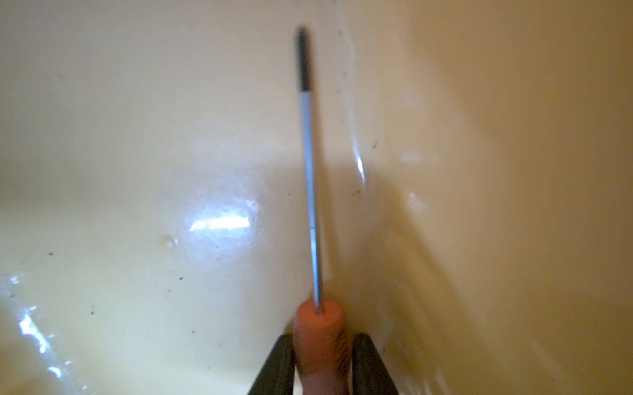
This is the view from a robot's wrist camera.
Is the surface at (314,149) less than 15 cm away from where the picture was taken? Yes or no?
yes
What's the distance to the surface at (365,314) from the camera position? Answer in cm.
I'd estimate 9.4 cm.
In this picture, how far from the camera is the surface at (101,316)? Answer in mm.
Roughly 99 mm from the viewpoint.
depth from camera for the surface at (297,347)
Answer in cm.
About 8.7 cm from the camera.
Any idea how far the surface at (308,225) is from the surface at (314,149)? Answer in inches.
Around 0.9 in.
